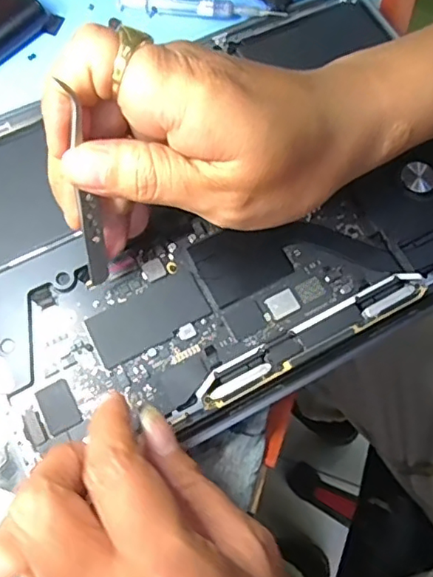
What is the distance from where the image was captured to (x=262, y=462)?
28.4 centimetres

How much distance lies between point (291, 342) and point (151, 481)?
111 mm

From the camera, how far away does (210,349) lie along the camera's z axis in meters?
0.28

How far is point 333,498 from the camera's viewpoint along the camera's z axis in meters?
0.96

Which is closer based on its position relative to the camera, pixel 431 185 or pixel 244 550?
pixel 244 550

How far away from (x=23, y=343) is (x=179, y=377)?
7.8 centimetres

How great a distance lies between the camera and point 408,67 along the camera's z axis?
9.10 inches

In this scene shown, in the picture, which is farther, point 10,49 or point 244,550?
point 10,49

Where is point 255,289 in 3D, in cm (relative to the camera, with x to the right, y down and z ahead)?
(2.0, 0.0, 28.5)

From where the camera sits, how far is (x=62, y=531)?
182mm

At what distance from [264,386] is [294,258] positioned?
2.69 inches

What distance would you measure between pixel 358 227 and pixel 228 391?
11.4cm

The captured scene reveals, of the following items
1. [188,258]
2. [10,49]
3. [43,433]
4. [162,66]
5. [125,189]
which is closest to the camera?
[162,66]

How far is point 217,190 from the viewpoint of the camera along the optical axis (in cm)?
20.1

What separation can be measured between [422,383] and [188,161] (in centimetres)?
41.8

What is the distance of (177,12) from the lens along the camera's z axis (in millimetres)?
340

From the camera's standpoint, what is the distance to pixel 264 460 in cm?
28.5

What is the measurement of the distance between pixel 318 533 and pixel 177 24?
0.92 m

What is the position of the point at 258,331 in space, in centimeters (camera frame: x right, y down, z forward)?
(2.1, 2.1, 27.8)

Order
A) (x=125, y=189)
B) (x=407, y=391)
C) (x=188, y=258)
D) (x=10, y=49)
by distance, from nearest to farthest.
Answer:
(x=125, y=189), (x=188, y=258), (x=10, y=49), (x=407, y=391)

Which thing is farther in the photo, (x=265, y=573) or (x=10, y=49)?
(x=10, y=49)

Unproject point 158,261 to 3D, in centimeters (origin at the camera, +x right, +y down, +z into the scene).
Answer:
(-3.0, -1.4, 28.6)

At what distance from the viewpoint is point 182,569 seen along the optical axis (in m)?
0.18
